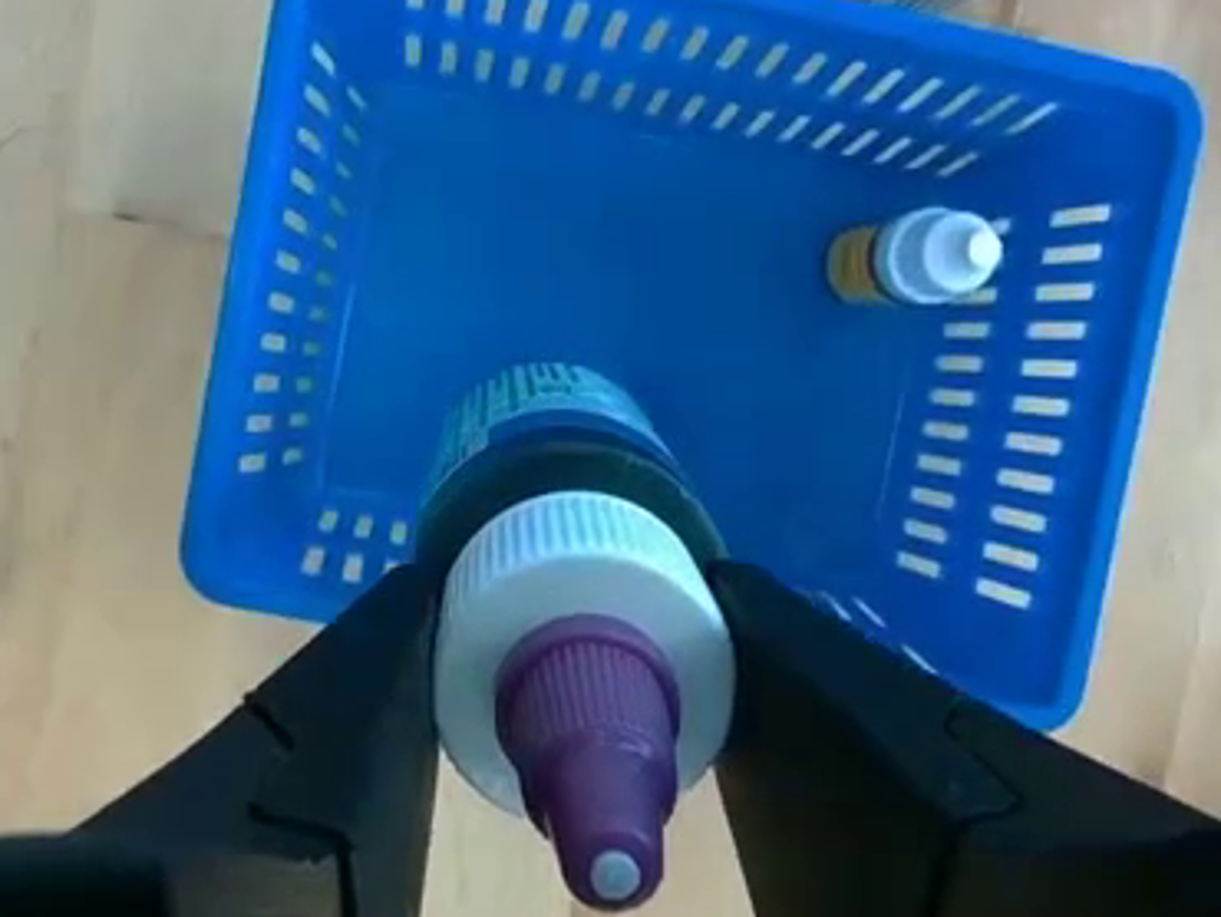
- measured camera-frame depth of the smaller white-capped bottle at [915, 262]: 19 centimeters
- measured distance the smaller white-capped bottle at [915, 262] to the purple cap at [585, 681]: 14 centimeters
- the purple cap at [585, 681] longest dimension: 2 centimeters
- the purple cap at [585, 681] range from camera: 8 centimeters
